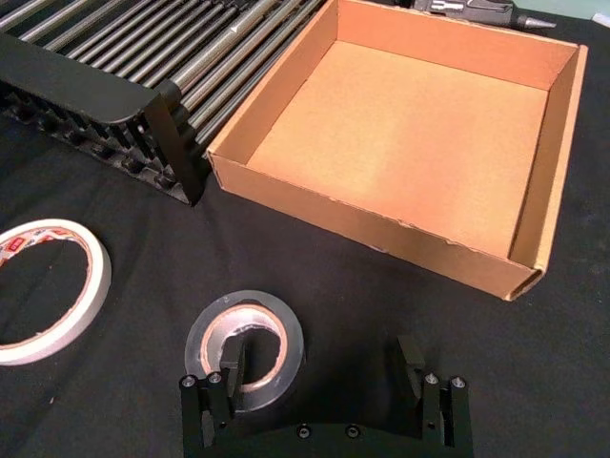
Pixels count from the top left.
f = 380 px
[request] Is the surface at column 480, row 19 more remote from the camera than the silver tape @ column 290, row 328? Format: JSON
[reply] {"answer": true}
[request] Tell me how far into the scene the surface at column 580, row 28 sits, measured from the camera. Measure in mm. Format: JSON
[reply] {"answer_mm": 345}
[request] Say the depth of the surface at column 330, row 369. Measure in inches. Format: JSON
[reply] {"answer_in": 7.9}
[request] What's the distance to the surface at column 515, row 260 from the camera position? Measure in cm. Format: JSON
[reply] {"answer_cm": 21.6}
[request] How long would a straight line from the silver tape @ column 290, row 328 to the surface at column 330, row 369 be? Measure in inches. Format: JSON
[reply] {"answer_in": 1.2}
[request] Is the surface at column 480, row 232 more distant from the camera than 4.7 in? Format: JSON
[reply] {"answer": true}
